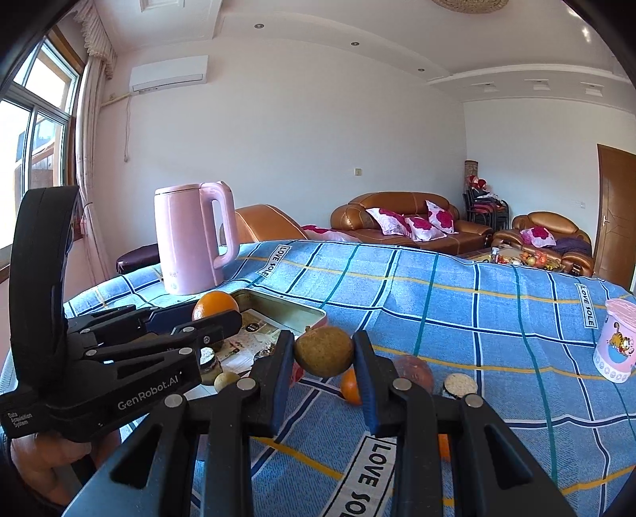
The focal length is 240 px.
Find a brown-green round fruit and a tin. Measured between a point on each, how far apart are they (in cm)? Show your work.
Brown-green round fruit: pixel (324, 351), depth: about 10.4 cm
Tin: pixel (294, 312), depth: about 30.0 cm
Gap across the image: about 3.7 cm
Depth gap = 30.0 - 10.4 = 19.6 cm
Total distance = sqrt(gap across the image^2 + depth gap^2) = sqrt(3.7^2 + 19.6^2) = 19.9 cm
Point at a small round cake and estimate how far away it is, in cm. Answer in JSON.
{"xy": [459, 385], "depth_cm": 16.8}
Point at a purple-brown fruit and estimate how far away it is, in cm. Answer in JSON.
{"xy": [413, 372], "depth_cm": 17.4}
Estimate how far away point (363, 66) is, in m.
2.286
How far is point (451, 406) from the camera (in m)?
0.067
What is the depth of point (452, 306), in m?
0.325
